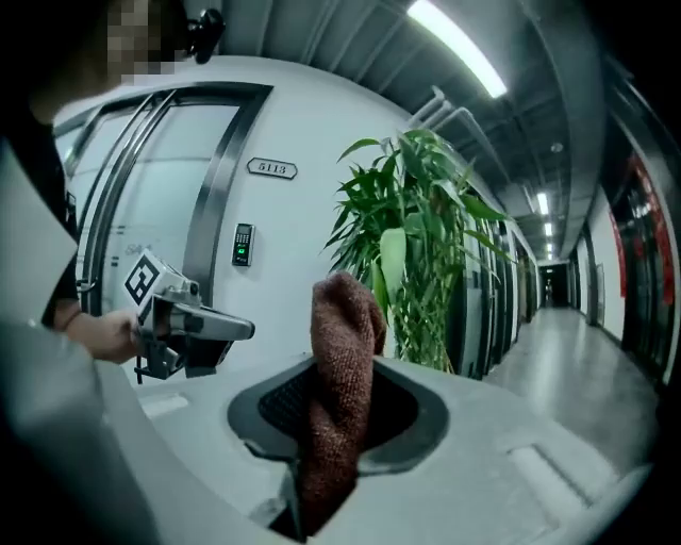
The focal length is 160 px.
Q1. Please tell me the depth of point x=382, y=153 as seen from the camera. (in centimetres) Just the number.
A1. 105.3

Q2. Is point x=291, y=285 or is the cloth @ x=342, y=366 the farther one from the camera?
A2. point x=291, y=285

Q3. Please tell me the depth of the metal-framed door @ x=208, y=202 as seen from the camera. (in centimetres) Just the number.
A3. 57.9

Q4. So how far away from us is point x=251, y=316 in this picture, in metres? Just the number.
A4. 0.635

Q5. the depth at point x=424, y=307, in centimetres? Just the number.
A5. 46.9

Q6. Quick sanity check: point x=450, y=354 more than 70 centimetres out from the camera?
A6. yep

